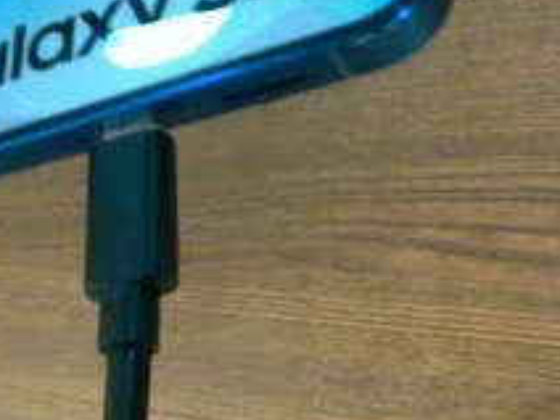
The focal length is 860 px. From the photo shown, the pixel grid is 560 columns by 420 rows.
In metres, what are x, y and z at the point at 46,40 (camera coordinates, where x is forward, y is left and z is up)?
(0.108, 0.030, 0.022)

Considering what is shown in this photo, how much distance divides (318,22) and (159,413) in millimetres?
275

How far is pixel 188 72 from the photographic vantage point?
0.318 ft

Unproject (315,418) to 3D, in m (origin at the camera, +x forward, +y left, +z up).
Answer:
(0.318, -0.011, -0.075)

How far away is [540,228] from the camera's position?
12.20 inches

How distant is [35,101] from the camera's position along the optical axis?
105 millimetres

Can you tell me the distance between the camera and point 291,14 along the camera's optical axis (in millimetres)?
94

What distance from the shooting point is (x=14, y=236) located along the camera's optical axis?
1.328 ft

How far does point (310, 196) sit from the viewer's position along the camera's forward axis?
0.348 m

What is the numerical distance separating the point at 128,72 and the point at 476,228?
0.771 ft

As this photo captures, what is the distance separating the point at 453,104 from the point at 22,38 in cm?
24.8

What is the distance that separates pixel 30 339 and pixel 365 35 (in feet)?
1.064

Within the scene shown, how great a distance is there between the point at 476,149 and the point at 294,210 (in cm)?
7.2

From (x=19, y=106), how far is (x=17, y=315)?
303 mm

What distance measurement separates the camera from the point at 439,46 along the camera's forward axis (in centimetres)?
34.8

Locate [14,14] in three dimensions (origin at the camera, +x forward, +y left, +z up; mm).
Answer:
(112, 36, 27)

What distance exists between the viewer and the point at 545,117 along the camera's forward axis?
323 mm

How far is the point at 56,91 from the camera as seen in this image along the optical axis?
4.09 inches
